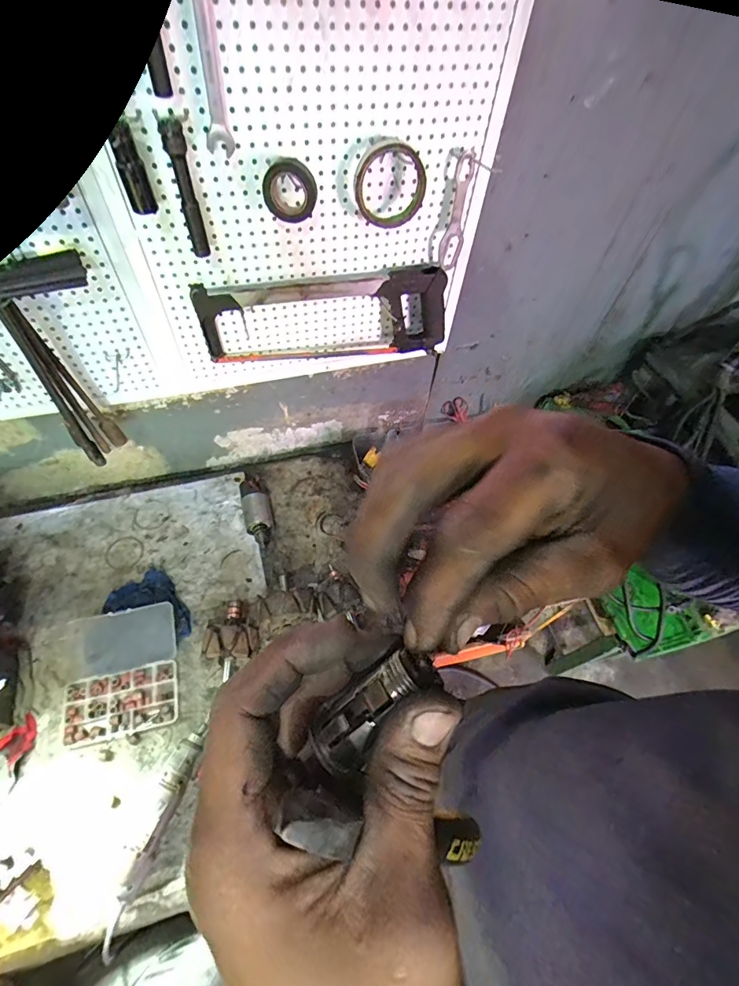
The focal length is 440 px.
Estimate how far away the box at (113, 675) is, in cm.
74.8
